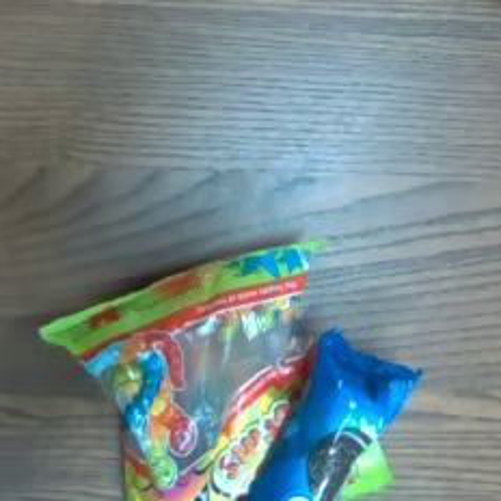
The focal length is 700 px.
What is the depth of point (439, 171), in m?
0.40
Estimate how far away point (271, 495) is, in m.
0.34
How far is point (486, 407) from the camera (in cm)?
40.2
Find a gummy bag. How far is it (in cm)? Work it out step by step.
Pixel: (193, 346)
Endpoints: (175, 275), (254, 478)
Apparent size = √((254 - 175)² + (478 - 275)²) = 218 px
Real size ≈ 11.0 cm
Distance from the camera = focal length · real size / apparent size = 700 · 11.0 / 218 = 35.3 cm
